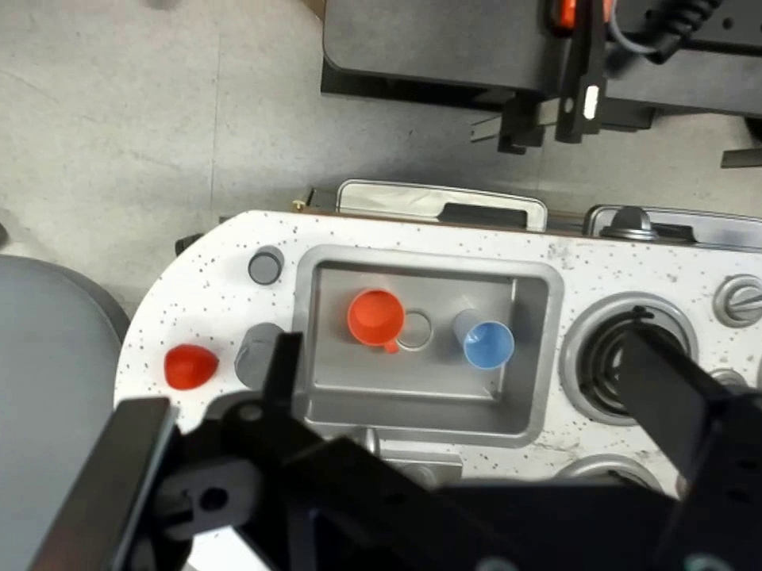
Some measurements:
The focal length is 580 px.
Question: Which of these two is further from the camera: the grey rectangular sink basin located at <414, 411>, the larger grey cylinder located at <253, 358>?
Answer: I'd go with the grey rectangular sink basin.

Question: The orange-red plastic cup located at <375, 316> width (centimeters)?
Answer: roughly 5.8 centimeters

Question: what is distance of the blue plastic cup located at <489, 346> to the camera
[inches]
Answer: 21.8 inches or so.

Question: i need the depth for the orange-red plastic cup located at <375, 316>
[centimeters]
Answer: I'd say 57.0 centimeters.

